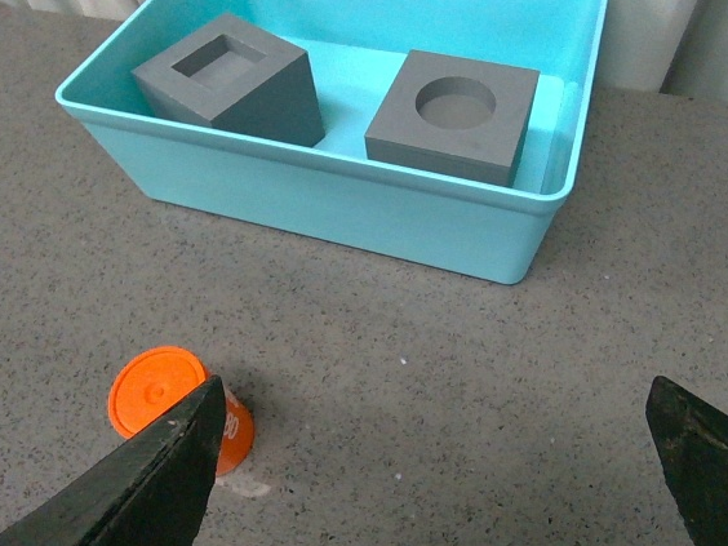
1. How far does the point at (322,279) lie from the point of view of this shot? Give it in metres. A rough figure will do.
0.35 metres from the camera.
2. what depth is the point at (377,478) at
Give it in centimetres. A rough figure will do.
Around 28 centimetres.
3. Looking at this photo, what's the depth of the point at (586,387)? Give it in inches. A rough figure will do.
Estimated at 12 inches.
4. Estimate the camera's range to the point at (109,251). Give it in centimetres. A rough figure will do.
Approximately 39 centimetres.
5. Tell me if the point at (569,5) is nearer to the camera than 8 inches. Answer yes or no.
No
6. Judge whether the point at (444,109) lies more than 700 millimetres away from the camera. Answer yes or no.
No
